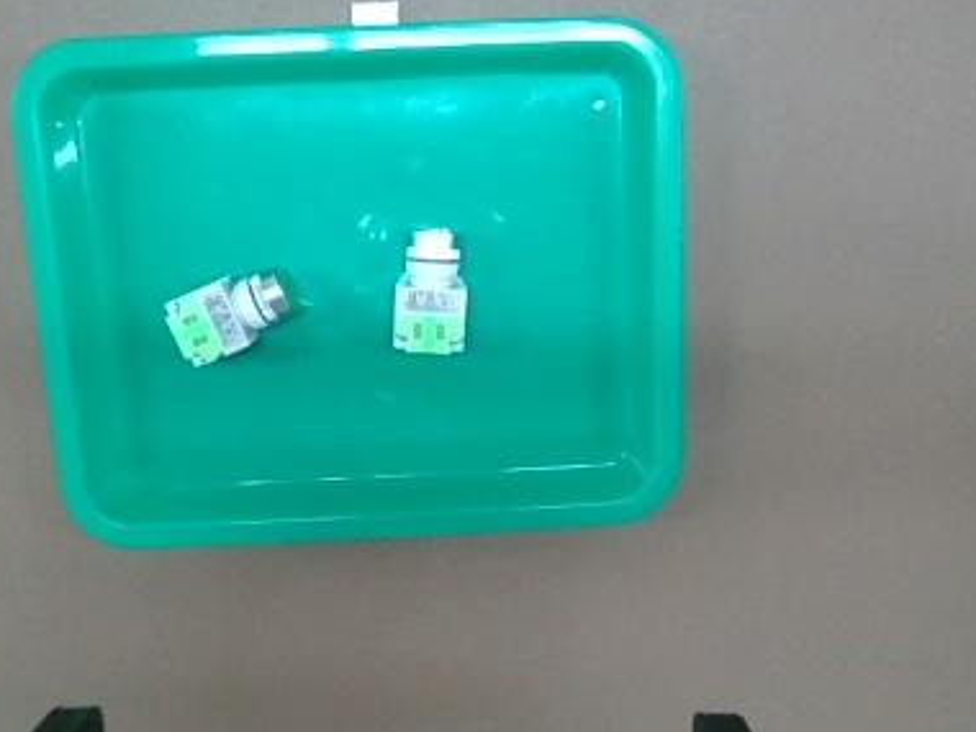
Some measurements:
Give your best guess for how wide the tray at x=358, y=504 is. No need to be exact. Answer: 335 millimeters
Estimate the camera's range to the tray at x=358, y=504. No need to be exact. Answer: 543 millimeters
